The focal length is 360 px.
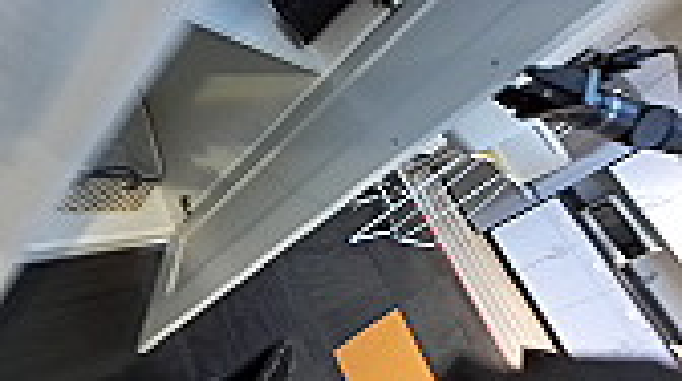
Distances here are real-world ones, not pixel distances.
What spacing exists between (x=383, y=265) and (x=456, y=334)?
658 millimetres

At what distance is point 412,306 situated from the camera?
204.5 centimetres

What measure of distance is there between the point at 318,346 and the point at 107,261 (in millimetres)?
802

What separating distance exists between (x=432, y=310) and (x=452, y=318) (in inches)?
8.72

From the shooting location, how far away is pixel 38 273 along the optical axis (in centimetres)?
91.4

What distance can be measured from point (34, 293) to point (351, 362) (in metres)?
1.09

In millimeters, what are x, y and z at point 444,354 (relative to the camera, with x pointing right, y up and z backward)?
(593, -846, -1988)

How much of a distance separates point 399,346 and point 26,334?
1.43m

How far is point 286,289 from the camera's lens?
1467 mm

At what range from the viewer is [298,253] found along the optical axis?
163.7 cm

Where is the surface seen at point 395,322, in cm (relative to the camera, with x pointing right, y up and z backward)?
(30.3, -62.0, -185.0)

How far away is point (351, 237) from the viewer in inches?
79.21

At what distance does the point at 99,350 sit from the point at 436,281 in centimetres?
197.6

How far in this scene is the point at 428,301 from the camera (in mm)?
2195

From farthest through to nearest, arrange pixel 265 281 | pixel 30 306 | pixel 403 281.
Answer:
pixel 403 281 > pixel 265 281 > pixel 30 306

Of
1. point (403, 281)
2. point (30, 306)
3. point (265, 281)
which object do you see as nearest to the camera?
point (30, 306)

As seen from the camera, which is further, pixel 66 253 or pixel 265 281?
pixel 265 281

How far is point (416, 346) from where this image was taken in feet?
6.08

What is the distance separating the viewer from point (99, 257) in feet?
3.41

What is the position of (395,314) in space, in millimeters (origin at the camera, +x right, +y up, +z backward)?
(311, -594, -1899)

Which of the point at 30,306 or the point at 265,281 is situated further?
the point at 265,281

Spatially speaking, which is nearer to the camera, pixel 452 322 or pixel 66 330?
pixel 66 330

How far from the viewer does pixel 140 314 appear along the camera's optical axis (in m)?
1.03
